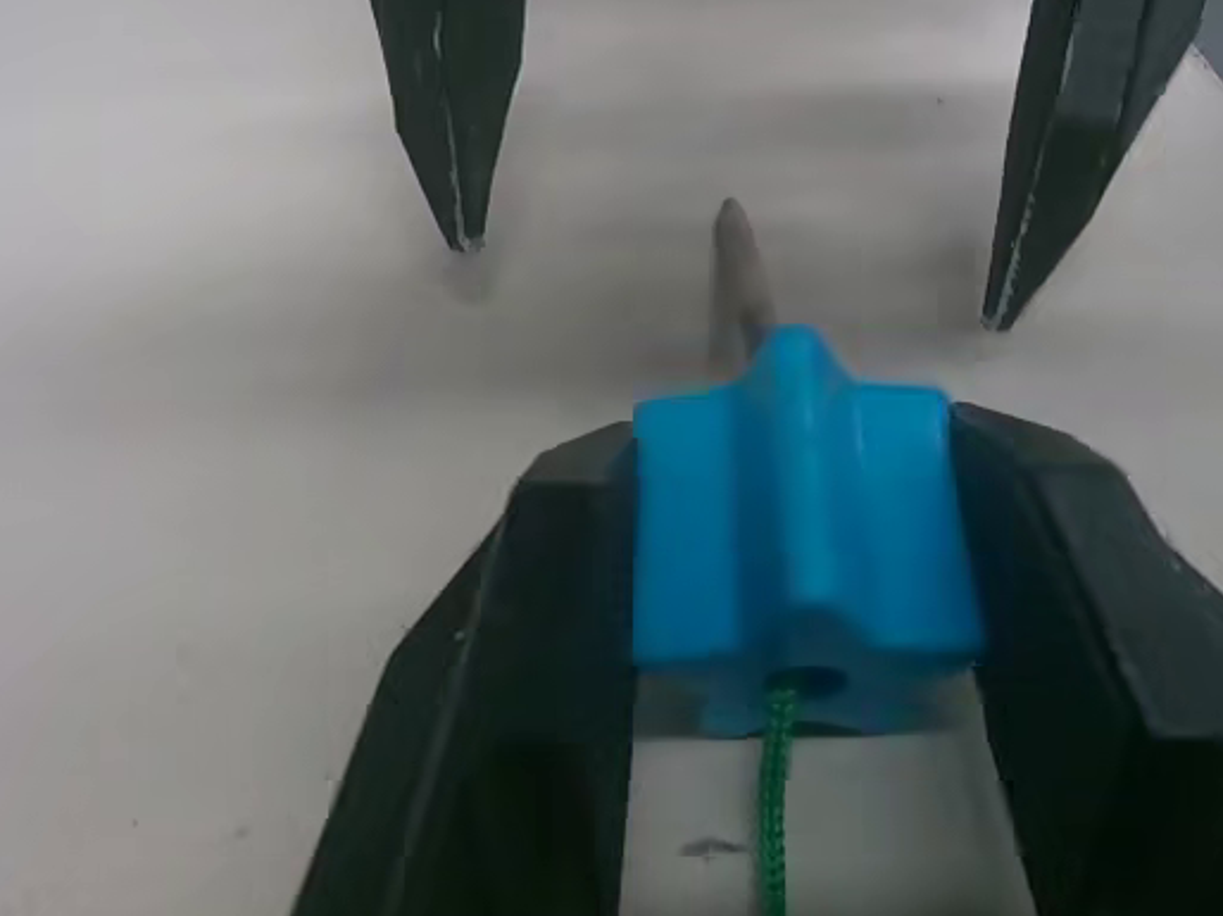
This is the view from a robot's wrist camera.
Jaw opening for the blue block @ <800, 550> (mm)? about 29mm
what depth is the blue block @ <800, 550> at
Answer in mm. about 75mm
